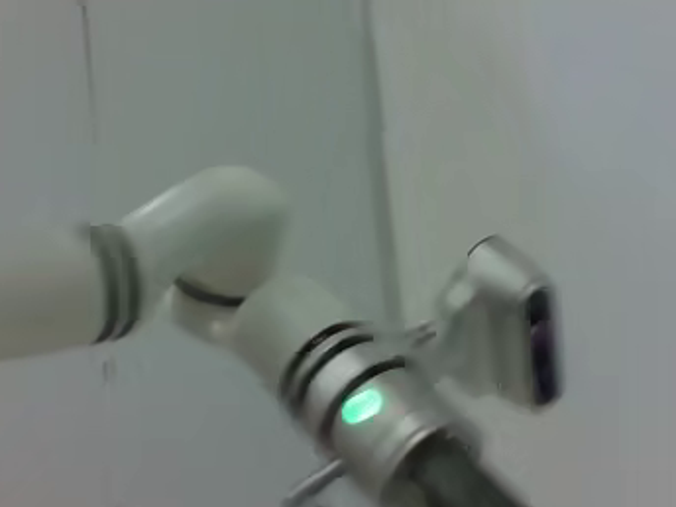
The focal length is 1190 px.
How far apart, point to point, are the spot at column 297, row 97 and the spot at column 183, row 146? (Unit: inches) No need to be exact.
6
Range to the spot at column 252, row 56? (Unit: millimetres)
1581
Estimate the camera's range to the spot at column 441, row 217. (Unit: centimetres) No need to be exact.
136
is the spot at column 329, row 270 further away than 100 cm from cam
yes
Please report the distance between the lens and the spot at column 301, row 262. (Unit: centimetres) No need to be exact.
155
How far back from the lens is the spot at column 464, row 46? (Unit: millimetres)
1263
